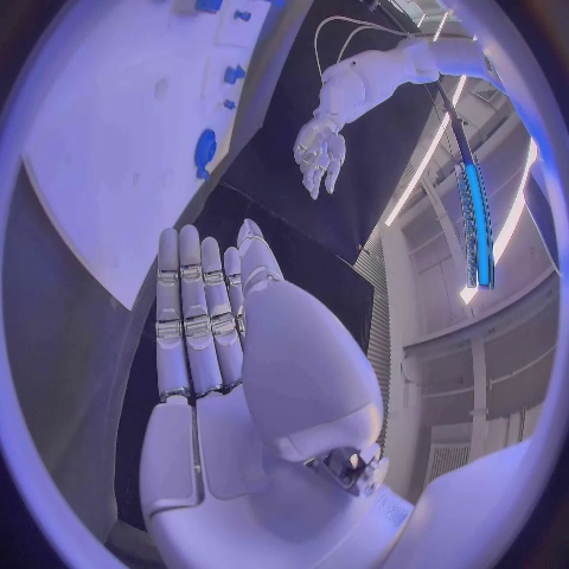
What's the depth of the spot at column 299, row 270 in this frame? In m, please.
1.003 m

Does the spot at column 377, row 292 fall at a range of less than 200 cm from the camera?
yes

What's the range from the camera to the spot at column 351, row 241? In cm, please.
113.2 cm

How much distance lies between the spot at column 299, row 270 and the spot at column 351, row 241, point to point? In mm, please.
484 mm

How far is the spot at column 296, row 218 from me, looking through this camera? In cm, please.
104.1 cm

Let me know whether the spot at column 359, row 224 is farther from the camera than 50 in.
no

